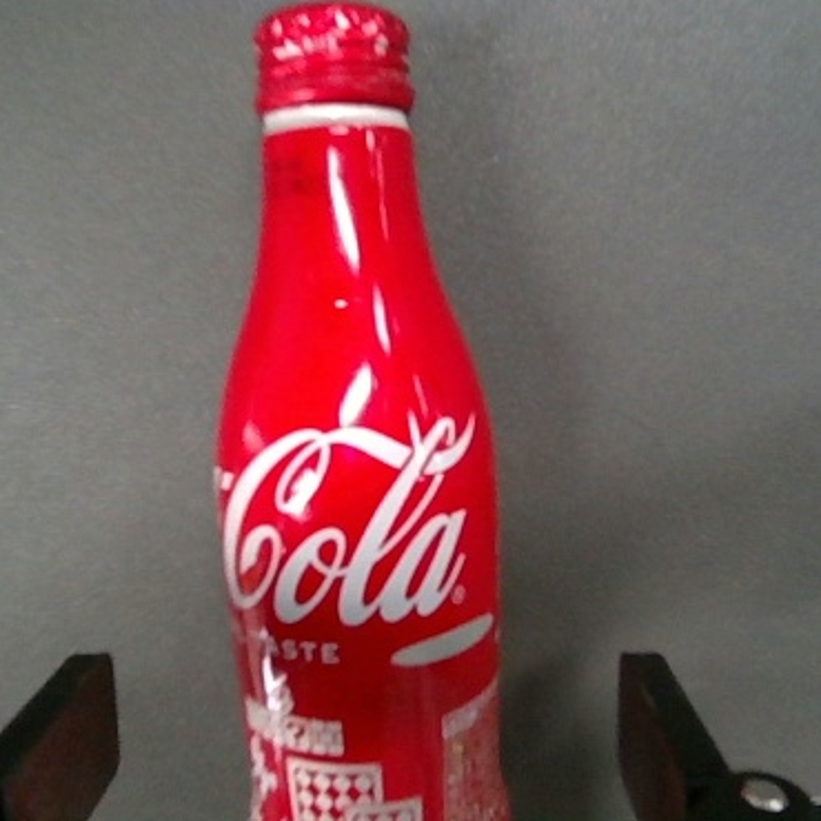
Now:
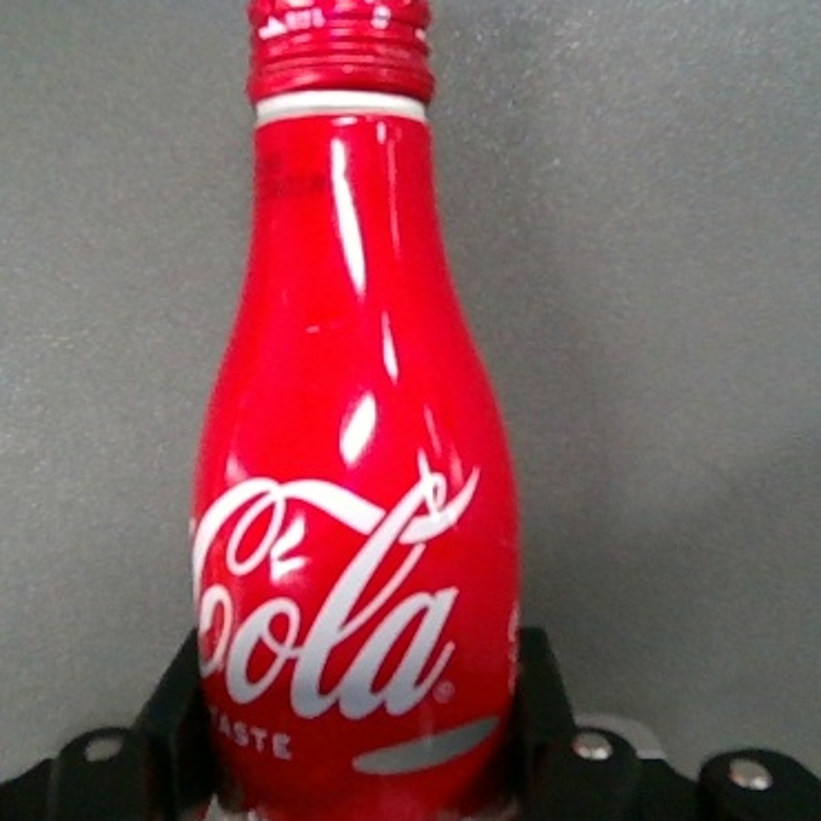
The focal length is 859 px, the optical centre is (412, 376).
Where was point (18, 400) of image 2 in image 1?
[32, 376]
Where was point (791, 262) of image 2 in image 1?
[699, 242]
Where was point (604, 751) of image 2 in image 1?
on the gripper
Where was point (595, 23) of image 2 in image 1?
[526, 37]
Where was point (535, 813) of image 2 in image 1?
on the gripper
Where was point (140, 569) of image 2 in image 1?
[142, 521]
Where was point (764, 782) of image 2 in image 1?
on the gripper
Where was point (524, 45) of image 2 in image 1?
[466, 57]
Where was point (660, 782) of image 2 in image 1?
on the gripper
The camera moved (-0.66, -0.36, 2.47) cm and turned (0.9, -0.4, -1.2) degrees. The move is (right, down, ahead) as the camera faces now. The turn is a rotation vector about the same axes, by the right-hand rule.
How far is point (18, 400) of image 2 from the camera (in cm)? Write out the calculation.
In image 1: (32, 376)
Lens distortion: small
Corrected for the turn = (32, 376) rotated by (-0.9, 0.4, 1.2) degrees = (39, 382)
Shift in x = 39 - 18 = 21 px
Pixels from centre = 39 - 412 = -373 px
Depth = (focal length * move right - pixels from centre * move ahead) / shift = (859 * (-0.66) - (-373) * 2.47) / 21 = (-566.94 - (-921.31)) / 21 = 354.37 / 21 = 16.9 cm
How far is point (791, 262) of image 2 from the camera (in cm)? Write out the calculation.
In image 1: (699, 242)
Lens distortion: small
Corrected for the turn = (699, 242) rotated by (-0.9, 0.4, 1.2) degrees = (708, 262)
Shift in x = 708 - 791 = -83 px
Pixels from centre = 708 - 412 = 296 px
Depth = (focal length * move right - pixels from centre * move ahead) / shift = (859 * (-0.66) - 296 * 2.47) / (-83) = (-566.94 - 731.12) / (-83) = -1298.06 / (-83) = 15.6 cm
